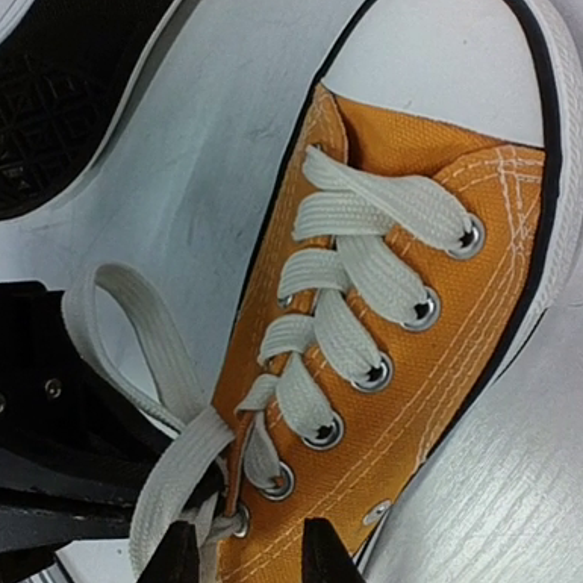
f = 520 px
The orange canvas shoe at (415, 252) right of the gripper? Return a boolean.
True
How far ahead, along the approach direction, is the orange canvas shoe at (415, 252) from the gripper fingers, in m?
0.031 m or so.
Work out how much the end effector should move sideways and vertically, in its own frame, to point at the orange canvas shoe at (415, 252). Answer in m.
Move the gripper 0.031 m to the right and 0.047 m up.
